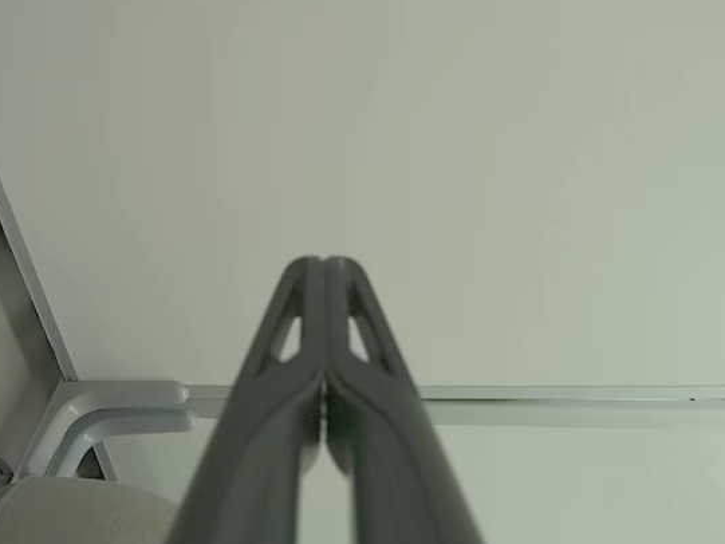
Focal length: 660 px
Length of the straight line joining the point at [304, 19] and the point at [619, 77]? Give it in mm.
Straight-line distance, the point at [304, 19] to the point at [619, 77]: 305 millimetres.
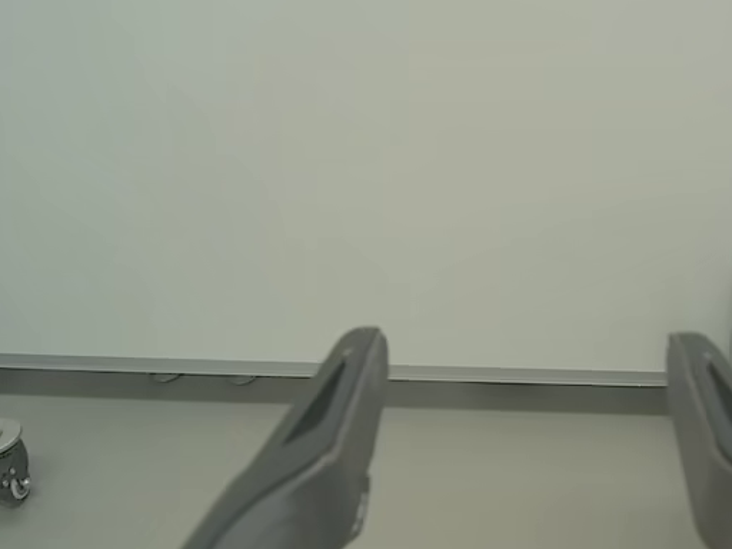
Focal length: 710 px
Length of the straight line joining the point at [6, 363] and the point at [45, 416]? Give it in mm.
Straight-line distance, the point at [6, 363] to the point at [45, 416]: 73 millimetres.
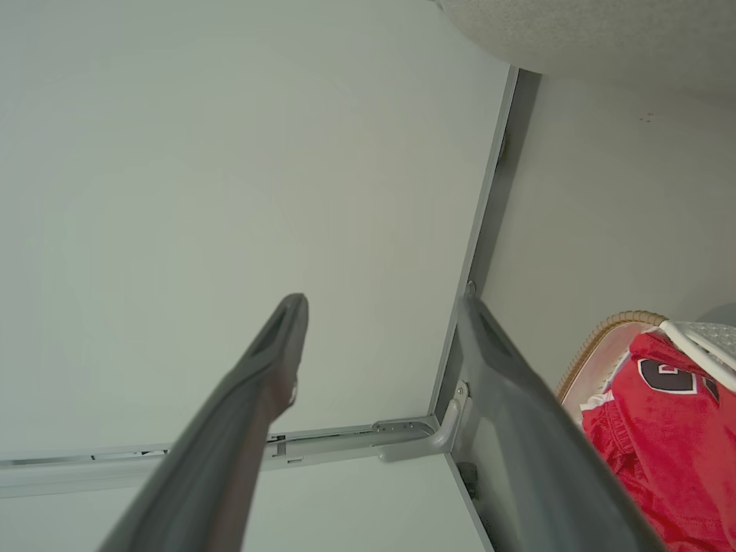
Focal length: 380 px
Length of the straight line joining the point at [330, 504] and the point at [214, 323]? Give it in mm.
Straight-line distance, the point at [330, 504] to the point at [214, 323]: 452 millimetres.
